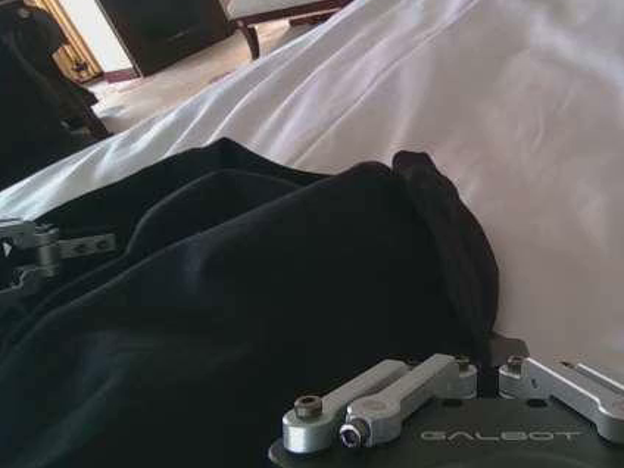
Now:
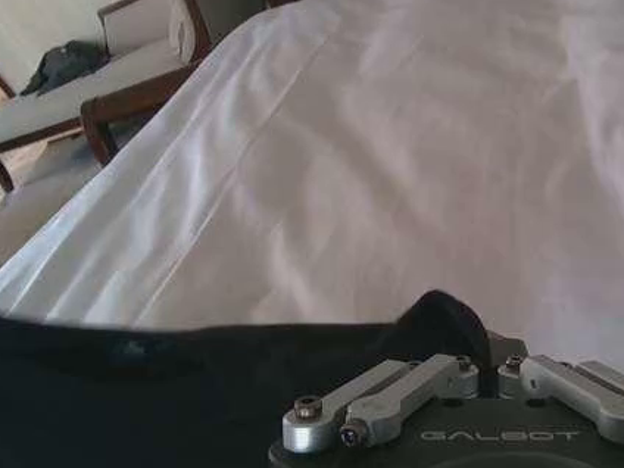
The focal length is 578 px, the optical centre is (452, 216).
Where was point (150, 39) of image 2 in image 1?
out of view
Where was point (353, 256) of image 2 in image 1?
[615, 25]
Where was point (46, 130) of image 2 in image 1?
[295, 8]
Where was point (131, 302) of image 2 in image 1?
[401, 48]
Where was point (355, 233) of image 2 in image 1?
[617, 13]
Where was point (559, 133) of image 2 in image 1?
out of view
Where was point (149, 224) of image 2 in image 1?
[413, 13]
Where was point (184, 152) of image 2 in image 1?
out of view
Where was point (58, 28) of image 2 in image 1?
out of view
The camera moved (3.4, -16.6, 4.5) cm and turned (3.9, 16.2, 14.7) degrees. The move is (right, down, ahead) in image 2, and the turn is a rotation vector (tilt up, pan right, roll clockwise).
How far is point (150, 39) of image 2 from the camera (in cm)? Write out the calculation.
Match in image 1: out of view, so can't triangulate
Depth by eye ≈ 324.4 cm
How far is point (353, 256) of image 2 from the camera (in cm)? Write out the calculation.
Match in image 1: (615, 25)
Lens distortion: small
With the camera's turn undone = (615, 25) rotated by (-3.9, -16.2, -14.7) degrees = (402, 59)
Parallax in y = 59 − 256 = -197 px
Pixels from centre = 59 − 216 = -157 px
Depth = (focal length × move down − pixels from centre × move ahead) / parallax = (578 × (-16.6) − (-157) × 4.5) / (-197) = (-9594.8 − (-706.5)) / (-197) = -8888.3 / (-197) = 45.1 cm
